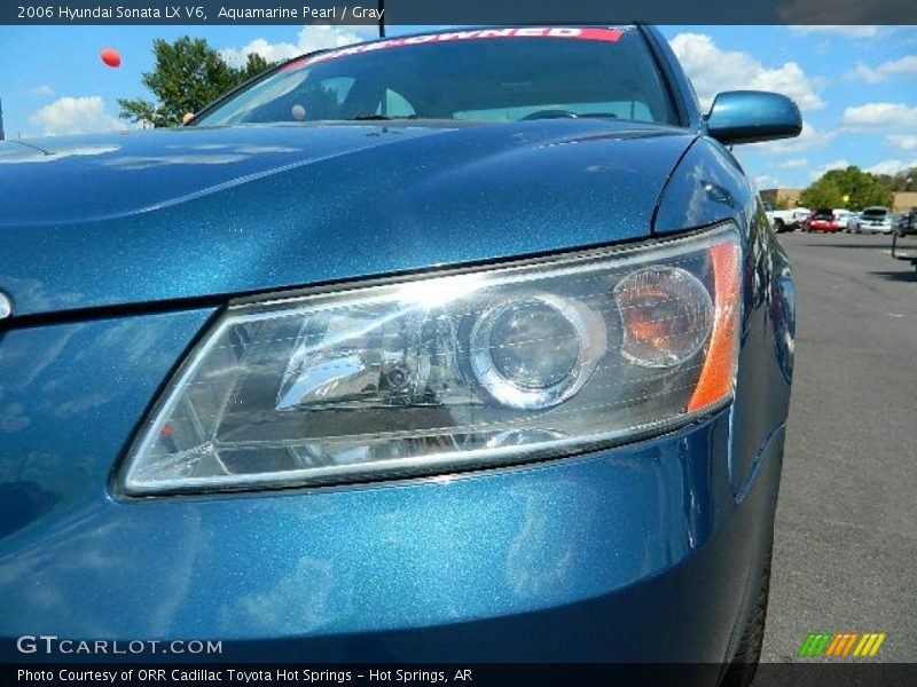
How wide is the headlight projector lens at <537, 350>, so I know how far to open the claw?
around 10.4 centimeters
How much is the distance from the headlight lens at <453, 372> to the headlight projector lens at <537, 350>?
around 6.6 centimeters
